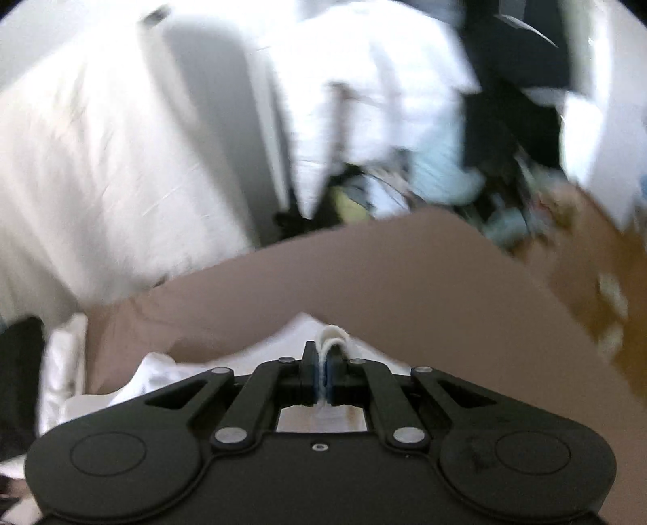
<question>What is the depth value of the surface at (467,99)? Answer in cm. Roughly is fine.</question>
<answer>72 centimeters.</answer>
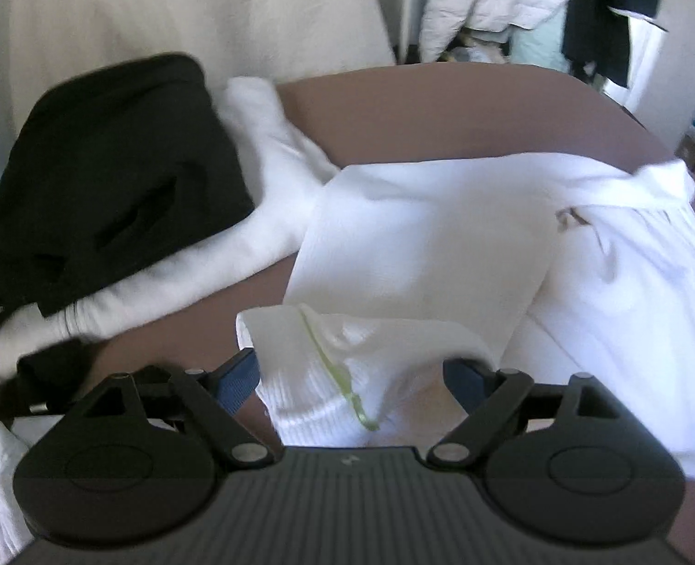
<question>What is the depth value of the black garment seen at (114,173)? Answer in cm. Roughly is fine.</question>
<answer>22 centimeters.</answer>
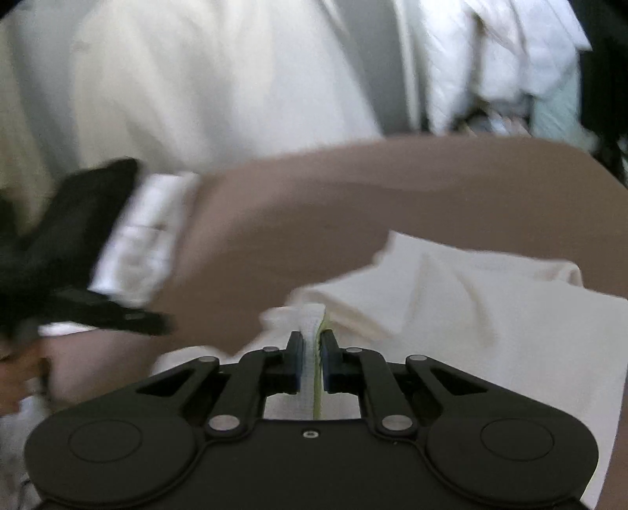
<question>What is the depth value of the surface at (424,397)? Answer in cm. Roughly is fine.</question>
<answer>7 centimeters.</answer>
